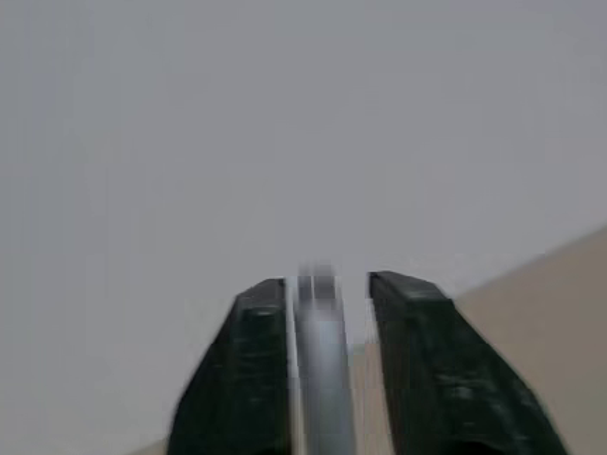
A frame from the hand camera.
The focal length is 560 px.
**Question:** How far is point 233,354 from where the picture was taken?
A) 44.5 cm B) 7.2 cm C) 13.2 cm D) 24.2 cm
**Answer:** B

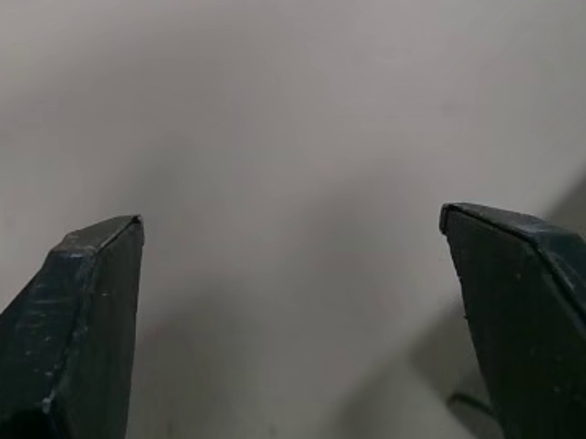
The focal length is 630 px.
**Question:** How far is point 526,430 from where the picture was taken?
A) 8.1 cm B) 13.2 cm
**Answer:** A

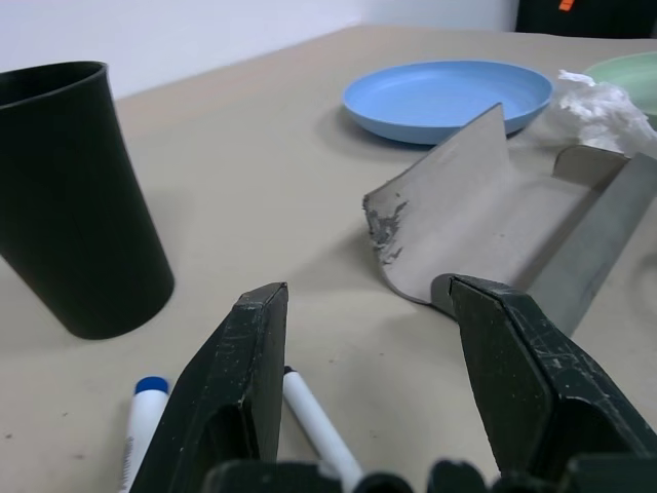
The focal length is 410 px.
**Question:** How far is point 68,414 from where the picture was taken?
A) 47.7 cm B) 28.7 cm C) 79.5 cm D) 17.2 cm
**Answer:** D

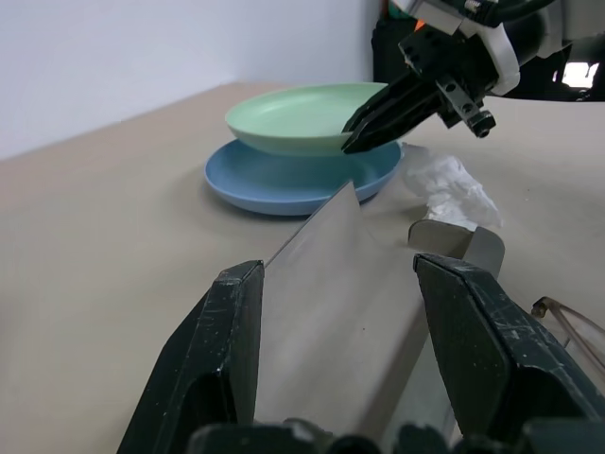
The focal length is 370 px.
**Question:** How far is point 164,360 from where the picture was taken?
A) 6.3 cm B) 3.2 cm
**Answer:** A

